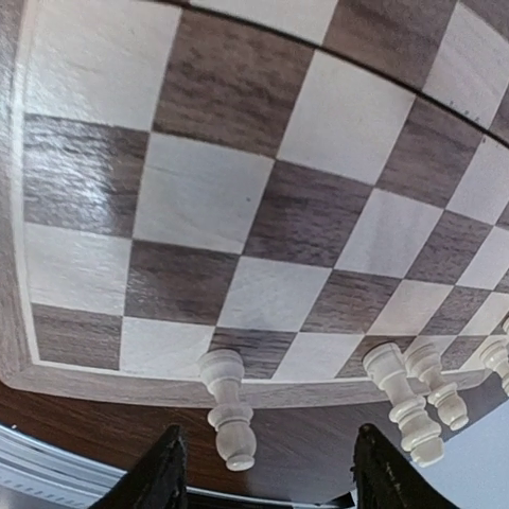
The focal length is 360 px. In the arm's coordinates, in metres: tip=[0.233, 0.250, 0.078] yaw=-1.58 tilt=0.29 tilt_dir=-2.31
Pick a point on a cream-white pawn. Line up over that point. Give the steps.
Cream-white pawn: at (221, 366)
Spot straight below the gripper: (245, 342)
Error right in the image: about -0.010 m
Error up in the image: about -0.004 m
Image right, in the arm's axes = (cos(yaw), sin(yaw)) = (cos(-1.58), sin(-1.58)) = (-0.009, -1.000)
Image up, in the arm's axes = (-sin(yaw), cos(yaw)) = (1.000, -0.009)
Move = error right * image right + error up * image up = -0.010 * (-0.009, -1.000) + (-0.004) * (1.000, -0.009) = (-0.004, 0.010) m
Goal = tip + move = (0.233, 0.250) + (-0.004, 0.010) = (0.229, 0.260) m
Length of the move = sqrt((-0.004)^2 + 0.010^2) = 0.011 m
Already lined up (within 0.02 m)? 0.011 < 0.02, so yes
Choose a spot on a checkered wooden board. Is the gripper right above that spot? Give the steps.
Checkered wooden board: at (234, 190)
Spot straight below the gripper: (245, 342)
Error right in the image: about -0.001 m
Error up in the image: about 0.059 m
Image right, in the arm's axes = (cos(yaw), sin(yaw)) = (cos(-1.58), sin(-1.58)) = (-0.009, -1.000)
Image up, in the arm's axes = (-sin(yaw), cos(yaw)) = (1.000, -0.009)
Move = error right * image right + error up * image up = -0.001 * (-0.009, -1.000) + 0.059 * (1.000, -0.009) = (0.059, 0.000) m
Goal = tip + move = (0.233, 0.250) + (0.059, 0.000) = (0.292, 0.250) m
Length of the move = sqrt(0.059^2 + 0.000^2) = 0.059 m
Lined up (within 0.02 m)? 0.059 >= 0.02, so no
